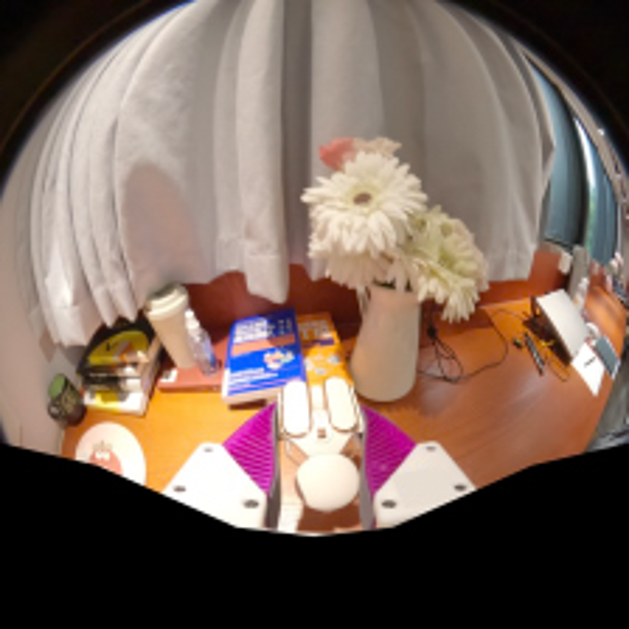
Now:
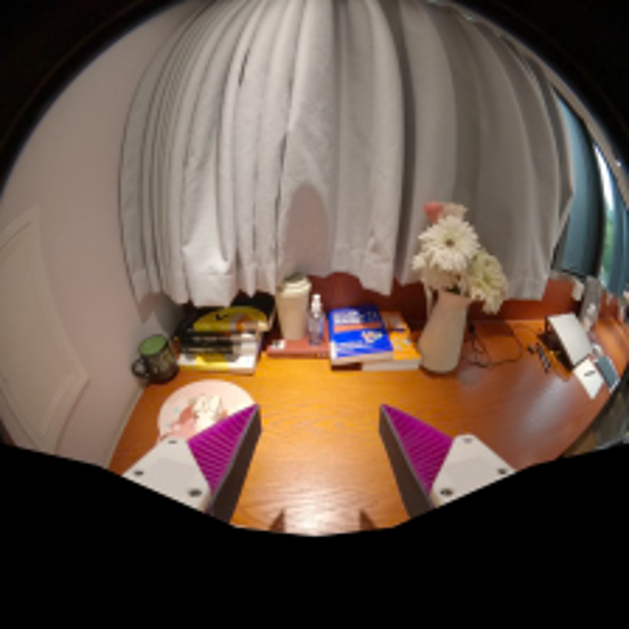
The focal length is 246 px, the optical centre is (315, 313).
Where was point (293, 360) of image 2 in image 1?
[188, 396]
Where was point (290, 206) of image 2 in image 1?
[126, 199]
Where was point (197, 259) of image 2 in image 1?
[54, 291]
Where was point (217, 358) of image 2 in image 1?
[111, 396]
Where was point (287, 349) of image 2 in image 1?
[178, 382]
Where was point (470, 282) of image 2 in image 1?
[413, 268]
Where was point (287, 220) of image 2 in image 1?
[126, 219]
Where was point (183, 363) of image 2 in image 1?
[87, 403]
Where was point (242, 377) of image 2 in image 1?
[135, 420]
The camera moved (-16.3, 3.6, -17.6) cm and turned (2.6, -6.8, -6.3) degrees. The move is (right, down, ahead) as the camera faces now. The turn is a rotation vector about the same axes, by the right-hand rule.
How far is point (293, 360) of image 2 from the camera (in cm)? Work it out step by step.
In image 1: (188, 396)
Lens distortion: too large to triangulate
Depth ~ 60.7 cm
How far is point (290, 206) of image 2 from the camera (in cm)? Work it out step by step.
In image 1: (126, 199)
Lens distortion: too large to triangulate
Depth ~ 43.8 cm
